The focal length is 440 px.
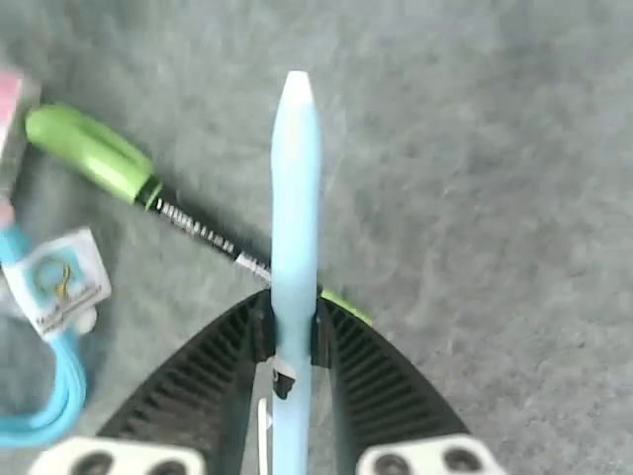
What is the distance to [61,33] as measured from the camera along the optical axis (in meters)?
0.16

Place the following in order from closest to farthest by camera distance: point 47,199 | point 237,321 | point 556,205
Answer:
point 237,321
point 47,199
point 556,205

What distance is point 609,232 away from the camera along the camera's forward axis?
0.657ft

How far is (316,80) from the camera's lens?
173 millimetres

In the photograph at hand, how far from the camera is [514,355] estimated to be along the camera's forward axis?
0.20 meters

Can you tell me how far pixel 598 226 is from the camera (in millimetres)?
199

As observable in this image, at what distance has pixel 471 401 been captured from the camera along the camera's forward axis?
199 millimetres

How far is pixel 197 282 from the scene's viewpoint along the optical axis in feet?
0.57

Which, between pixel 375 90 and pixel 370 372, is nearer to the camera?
pixel 370 372

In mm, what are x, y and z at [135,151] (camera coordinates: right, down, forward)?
(-69, -31, 164)

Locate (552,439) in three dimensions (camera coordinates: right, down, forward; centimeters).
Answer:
(10.5, 9.4, 20.8)

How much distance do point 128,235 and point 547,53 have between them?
18.4cm

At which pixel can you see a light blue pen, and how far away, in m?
[295, 179], 0.103 m

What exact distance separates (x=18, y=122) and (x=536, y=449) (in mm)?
249

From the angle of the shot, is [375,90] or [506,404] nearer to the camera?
[375,90]

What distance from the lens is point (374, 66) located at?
17.6 centimetres

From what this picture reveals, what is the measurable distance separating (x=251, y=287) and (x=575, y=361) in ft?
0.49

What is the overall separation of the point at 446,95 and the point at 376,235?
63mm
